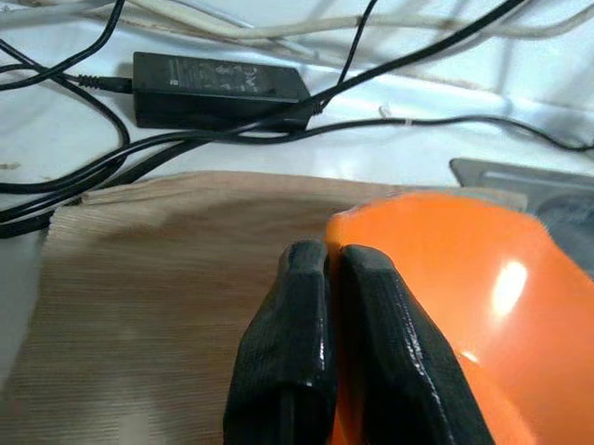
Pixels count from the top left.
The camera is separated from the spot at pixel (10, 103) by 9.6 inches.
The camera is separated from the power brick @ (219, 84) by 10.8 inches.
The camera is separated from the mat @ (167, 259) by 7.5 inches.
The camera is separated from the spot at pixel (478, 47) by 13.9 inches.
The camera is separated from the spot at pixel (436, 125) by 15.1 inches.
The camera is separated from the spot at pixel (95, 229) by 7.4 inches.
Of the two, the spot at pixel (521, 111) and the spot at pixel (244, 66), the farther is the spot at pixel (521, 111).
Seen from the camera, the spot at pixel (12, 25) lies at a depth of 10.2 inches.
